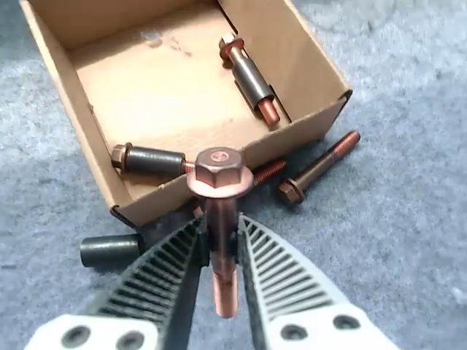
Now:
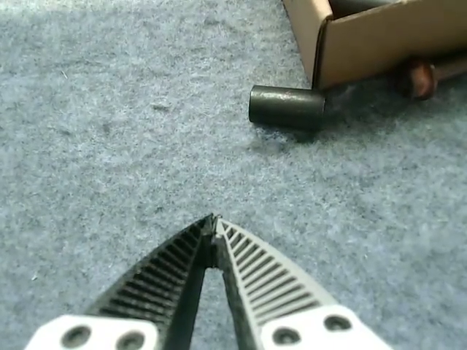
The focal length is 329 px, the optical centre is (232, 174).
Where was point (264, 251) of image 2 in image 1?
on the gripper
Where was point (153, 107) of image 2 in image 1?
[1, 267]
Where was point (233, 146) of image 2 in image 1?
[77, 288]
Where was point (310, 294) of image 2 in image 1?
on the gripper
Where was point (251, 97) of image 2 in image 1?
[81, 250]
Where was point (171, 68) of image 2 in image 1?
[14, 227]
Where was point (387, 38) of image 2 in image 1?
[168, 198]
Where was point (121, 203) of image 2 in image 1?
out of view
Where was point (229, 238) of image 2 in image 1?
out of view
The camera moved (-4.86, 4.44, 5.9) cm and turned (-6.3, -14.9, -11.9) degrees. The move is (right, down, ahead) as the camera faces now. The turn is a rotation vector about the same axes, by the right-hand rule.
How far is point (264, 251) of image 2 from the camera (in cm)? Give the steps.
Same point in image 1: it moves with the camera, so can't triangulate
Depth: about 10.7 cm
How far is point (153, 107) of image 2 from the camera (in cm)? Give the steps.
Same point in image 1: (1, 267)
Lens distortion: small
With the camera's turn undone = (1, 267) rotated by (6.3, 14.9, 11.9) degrees = (105, 186)
Parallax in y = 186 - 107 = 79 px
Pixels from centre = 186 - 174 = 12 px
Depth = (focal length * move down - pixels from centre * move ahead) / parallax = (329 * 4.44 - 12 * 5.9) / 79 = (1460.76 - 70.8) / 79 = 1389.96 / 79 = 17.6 cm
